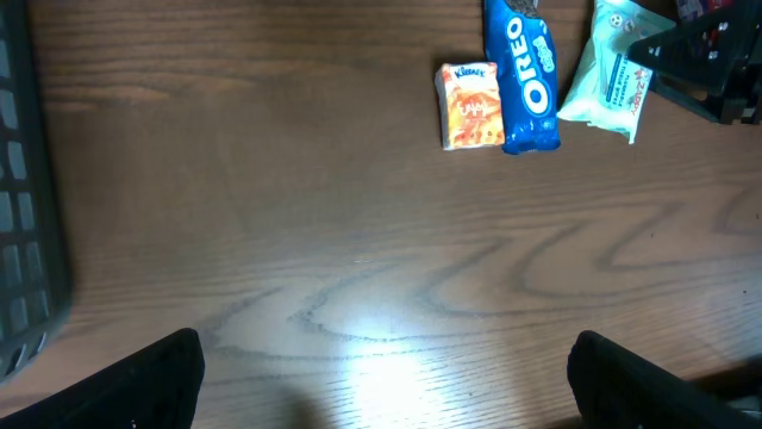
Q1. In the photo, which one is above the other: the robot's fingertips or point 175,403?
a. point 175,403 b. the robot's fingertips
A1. b

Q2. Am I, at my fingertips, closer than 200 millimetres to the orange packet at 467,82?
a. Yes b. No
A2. b

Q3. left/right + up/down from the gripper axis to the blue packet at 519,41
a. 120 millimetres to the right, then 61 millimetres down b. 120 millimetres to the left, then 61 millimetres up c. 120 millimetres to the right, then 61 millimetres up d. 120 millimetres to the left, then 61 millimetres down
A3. c

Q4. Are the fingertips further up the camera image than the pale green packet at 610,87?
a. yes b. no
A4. b

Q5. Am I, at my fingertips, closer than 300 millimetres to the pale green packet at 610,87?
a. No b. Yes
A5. a

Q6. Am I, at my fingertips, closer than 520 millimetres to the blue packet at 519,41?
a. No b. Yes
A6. b

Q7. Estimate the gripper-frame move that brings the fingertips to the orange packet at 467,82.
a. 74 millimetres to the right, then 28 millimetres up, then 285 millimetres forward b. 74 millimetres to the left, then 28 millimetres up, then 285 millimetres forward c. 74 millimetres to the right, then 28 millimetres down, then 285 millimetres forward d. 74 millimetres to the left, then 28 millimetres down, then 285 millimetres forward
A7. a

